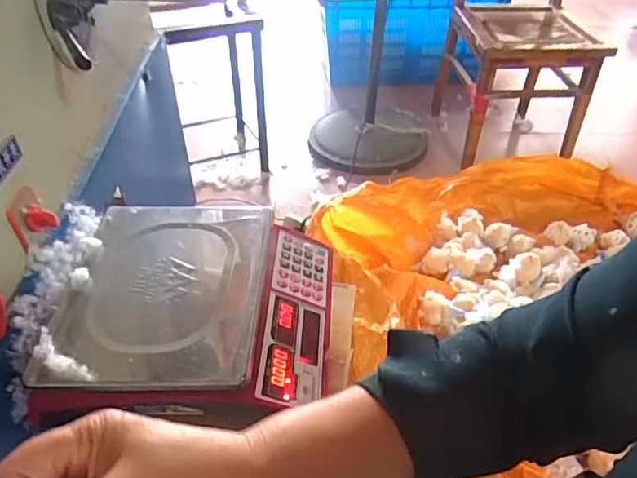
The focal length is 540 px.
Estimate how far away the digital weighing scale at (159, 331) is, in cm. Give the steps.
Edge pixels: (28, 360), (328, 360)
Physical span ≈ 36.9 cm
Span in the image = 328 - 28 = 300 px
Depth = focal length · physical span / span in the image = 540 · 36.9 / 300 = 66.4 cm
